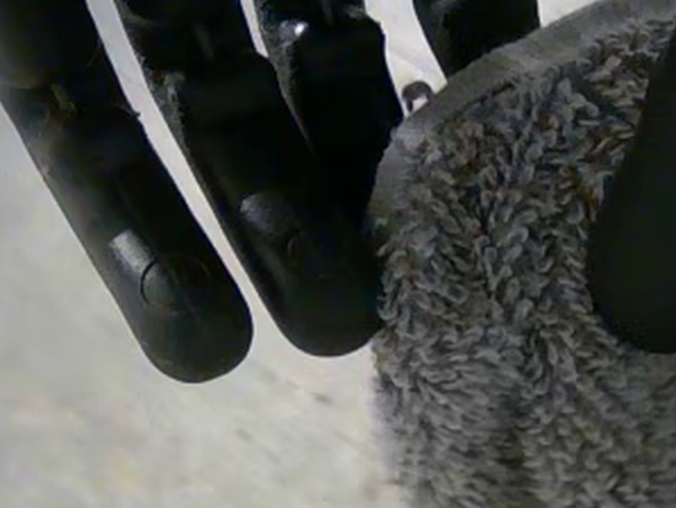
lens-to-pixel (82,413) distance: 79.5 centimeters
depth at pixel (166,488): 72.4 centimeters
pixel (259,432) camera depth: 71.3 centimeters
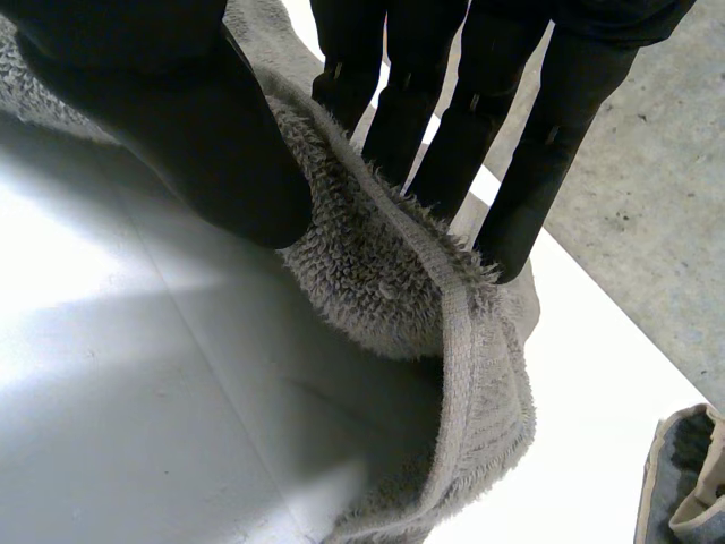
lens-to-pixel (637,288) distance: 53.1 centimeters
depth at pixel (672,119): 48.8 centimeters
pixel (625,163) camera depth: 52.2 centimeters
